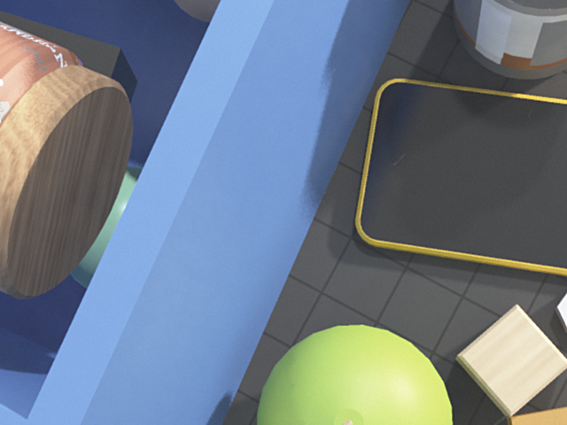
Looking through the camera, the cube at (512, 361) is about 46.7 cm away.
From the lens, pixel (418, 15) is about 52.9 cm away.
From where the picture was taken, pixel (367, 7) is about 43.7 cm away.
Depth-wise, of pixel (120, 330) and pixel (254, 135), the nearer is pixel (120, 330).
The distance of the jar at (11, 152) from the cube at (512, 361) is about 23.3 cm.
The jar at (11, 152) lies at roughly 32.5 cm from the camera.
